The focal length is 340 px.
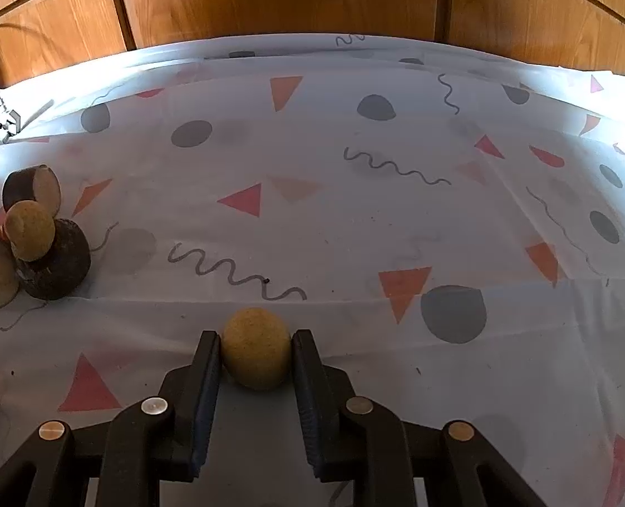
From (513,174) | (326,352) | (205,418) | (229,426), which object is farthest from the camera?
(513,174)

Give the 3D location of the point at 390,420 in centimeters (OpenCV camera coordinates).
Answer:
(2.0, 4.1, 7.6)

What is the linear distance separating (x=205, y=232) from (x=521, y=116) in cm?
27.6

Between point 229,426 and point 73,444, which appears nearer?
point 73,444

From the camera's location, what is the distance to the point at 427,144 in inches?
8.79

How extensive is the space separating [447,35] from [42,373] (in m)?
0.489

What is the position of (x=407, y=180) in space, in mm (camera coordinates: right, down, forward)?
(58, -43, 197)

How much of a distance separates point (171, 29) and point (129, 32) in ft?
0.196

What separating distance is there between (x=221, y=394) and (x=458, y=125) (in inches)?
9.75

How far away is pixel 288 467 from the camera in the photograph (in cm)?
9.4

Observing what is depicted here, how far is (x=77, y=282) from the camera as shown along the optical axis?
0.431ft

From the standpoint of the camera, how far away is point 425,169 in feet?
0.669

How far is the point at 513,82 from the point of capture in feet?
1.054

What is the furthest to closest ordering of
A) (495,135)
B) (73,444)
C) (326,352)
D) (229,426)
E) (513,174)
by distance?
(495,135) > (513,174) > (326,352) > (229,426) > (73,444)

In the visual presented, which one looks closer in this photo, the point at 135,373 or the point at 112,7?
the point at 135,373

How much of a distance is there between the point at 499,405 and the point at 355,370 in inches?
2.36

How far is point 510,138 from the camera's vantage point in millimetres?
240

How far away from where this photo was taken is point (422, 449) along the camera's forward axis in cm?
7.1

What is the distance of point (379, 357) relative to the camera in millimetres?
123

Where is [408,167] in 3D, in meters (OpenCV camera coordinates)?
(0.061, -0.053, 0.205)

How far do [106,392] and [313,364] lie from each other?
0.261ft

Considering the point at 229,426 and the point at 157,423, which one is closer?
the point at 157,423

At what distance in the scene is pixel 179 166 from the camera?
0.663 ft
